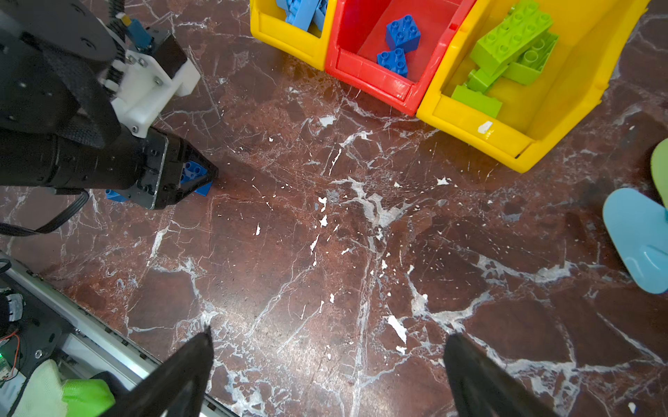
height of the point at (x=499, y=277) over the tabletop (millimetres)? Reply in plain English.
Its height is 0 mm.
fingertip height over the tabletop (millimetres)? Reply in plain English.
I'd estimate 173 mm.
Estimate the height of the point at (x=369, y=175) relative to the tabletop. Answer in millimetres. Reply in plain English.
It's 0 mm up.
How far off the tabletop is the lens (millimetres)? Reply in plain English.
The camera is at 274 mm.
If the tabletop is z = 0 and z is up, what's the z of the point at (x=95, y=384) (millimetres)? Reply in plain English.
It's 18 mm up.
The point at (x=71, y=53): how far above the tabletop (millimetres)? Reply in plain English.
It's 194 mm up.
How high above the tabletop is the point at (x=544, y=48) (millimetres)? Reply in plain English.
Its height is 20 mm.
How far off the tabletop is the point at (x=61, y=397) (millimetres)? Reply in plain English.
Its height is 27 mm.
